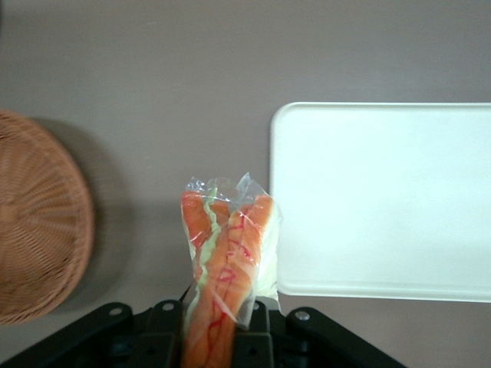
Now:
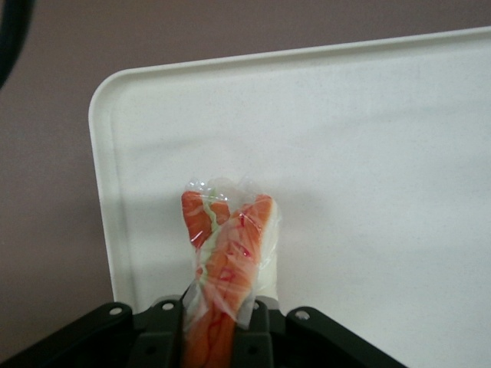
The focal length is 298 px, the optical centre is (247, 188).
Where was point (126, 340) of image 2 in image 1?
on the gripper
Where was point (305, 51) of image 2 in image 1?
[391, 103]
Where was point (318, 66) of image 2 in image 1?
[396, 111]
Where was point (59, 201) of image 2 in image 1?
[240, 168]
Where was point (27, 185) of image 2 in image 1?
[222, 157]
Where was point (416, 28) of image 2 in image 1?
[449, 97]
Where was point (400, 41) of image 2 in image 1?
[441, 103]
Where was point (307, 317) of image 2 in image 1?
on the gripper
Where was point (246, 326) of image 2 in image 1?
on the gripper
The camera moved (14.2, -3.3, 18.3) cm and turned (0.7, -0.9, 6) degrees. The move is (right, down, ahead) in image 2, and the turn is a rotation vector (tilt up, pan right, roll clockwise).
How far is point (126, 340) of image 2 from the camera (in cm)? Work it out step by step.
Match in image 1: it moves with the camera, so can't triangulate
Depth by eye: about 10.3 cm
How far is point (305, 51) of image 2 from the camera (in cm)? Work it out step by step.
Match in image 1: (391, 103)
Lens distortion: small
Without the rotation = (391, 103) rotated by (-0.7, 0.9, -6) degrees = (387, 91)
Shift in x = 387 - 305 = 82 px
Pixels from centre = 387 - 247 = 140 px
Depth = (focal length * move right - pixels from centre * move ahead) / shift = (298 * 14.2 - 140 * 18.3) / 82 = (4231.6 - 2562) / 82 = 1669.6 / 82 = 20.4 cm
